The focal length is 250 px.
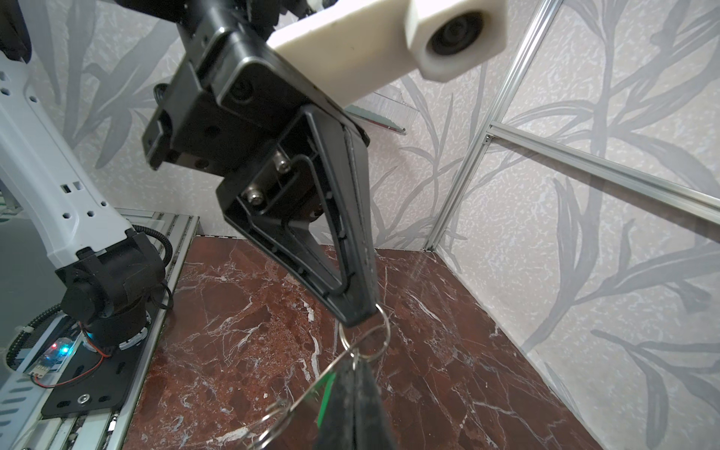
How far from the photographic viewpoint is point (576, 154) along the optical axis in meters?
0.527

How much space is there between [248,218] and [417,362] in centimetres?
46.3

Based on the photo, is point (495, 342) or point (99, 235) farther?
point (495, 342)

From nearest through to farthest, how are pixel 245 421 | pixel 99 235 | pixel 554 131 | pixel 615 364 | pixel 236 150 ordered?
pixel 236 150, pixel 99 235, pixel 245 421, pixel 615 364, pixel 554 131

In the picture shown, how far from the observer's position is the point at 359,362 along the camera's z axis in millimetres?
90

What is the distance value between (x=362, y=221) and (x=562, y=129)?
0.698 metres

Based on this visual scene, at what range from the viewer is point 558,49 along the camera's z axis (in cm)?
59.4

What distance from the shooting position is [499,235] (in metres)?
0.695

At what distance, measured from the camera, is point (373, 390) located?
0.075m

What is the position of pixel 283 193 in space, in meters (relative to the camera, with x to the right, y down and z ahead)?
(-0.030, -0.014, 0.114)

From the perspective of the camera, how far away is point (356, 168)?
114mm

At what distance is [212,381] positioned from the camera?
0.350 metres

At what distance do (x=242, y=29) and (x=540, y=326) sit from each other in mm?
743

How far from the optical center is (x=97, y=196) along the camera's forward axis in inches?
11.56

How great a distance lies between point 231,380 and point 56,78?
0.577m

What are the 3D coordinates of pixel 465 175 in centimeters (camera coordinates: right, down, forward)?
(35.7, -14.9, 78.6)

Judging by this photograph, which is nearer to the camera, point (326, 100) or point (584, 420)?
point (326, 100)
